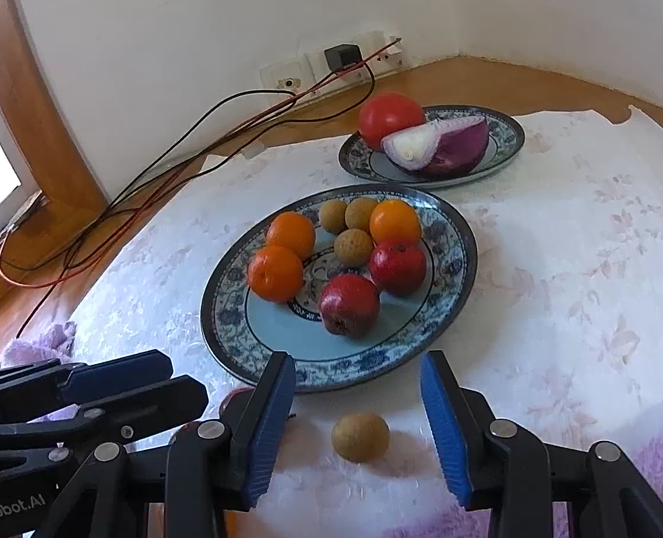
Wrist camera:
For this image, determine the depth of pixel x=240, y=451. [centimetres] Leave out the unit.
7.2

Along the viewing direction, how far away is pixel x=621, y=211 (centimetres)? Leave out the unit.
19.1

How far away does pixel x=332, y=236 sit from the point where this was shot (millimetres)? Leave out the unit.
263

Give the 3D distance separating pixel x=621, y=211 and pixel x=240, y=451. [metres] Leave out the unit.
0.266

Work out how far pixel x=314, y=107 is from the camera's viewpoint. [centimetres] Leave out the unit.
57.1

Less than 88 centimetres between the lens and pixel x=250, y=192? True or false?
True.

